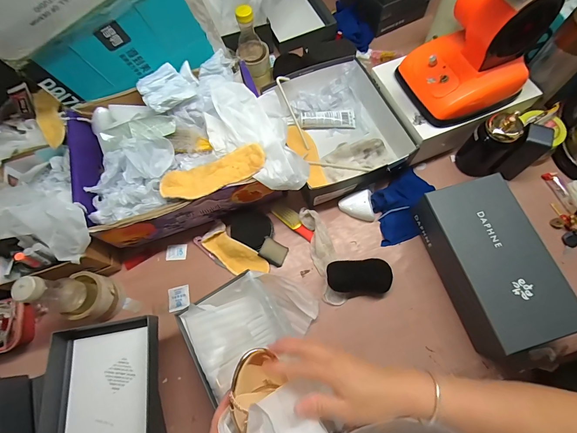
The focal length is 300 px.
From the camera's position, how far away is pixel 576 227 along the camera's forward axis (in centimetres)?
62.9

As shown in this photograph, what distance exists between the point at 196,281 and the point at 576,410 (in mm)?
596

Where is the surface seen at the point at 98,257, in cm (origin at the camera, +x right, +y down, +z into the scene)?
(-38.0, 8.2, 59.6)

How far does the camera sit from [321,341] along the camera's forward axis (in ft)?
1.89

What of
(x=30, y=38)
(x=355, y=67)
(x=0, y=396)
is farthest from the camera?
(x=355, y=67)

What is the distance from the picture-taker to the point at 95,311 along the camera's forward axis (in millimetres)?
568

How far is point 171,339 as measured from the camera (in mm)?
600

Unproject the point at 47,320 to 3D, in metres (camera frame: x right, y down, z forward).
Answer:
(-0.516, 0.224, 0.640)

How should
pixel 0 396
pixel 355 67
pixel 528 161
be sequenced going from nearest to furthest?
pixel 0 396
pixel 528 161
pixel 355 67

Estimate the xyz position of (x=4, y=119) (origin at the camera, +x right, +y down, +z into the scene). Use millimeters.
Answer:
(-680, -232, 715)

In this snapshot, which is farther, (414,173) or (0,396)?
(414,173)

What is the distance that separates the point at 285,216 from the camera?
667 mm

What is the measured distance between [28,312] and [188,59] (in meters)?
0.64

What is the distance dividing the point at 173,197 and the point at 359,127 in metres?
0.48

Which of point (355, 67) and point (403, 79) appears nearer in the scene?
point (403, 79)

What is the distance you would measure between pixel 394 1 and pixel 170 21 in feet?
1.91

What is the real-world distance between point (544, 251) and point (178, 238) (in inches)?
28.13

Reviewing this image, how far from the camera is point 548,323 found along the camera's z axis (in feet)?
1.57

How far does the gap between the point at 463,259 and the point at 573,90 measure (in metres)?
0.47

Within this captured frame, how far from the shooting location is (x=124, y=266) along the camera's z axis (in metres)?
0.67

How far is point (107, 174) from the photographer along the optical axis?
22.90 inches

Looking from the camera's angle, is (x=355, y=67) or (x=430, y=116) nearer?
(x=430, y=116)

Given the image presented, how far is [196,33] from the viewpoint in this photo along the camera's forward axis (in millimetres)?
610
